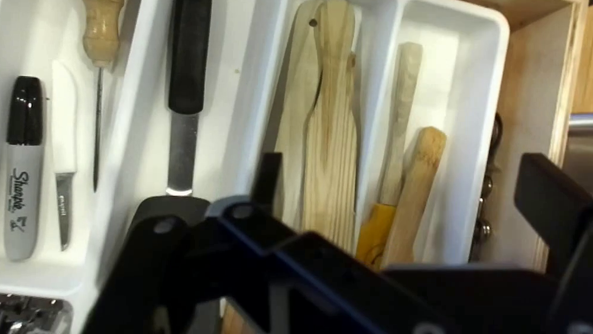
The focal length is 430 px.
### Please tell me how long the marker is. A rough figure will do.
About 5 inches

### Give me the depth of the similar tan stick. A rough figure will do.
About 15 inches

